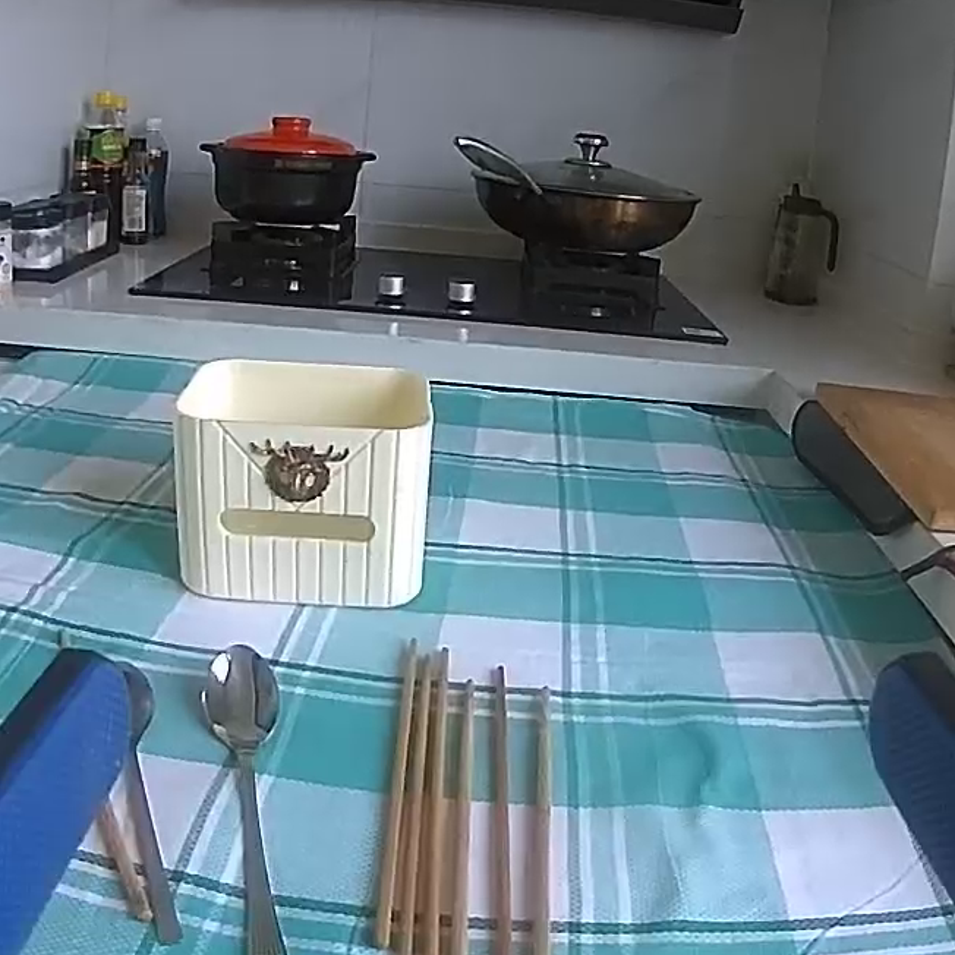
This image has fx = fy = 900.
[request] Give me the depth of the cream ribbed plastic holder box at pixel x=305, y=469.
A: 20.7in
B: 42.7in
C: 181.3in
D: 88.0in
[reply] A
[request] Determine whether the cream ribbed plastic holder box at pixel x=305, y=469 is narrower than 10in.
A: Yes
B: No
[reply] A
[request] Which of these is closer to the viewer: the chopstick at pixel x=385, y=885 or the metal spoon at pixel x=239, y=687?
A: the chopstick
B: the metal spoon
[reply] A
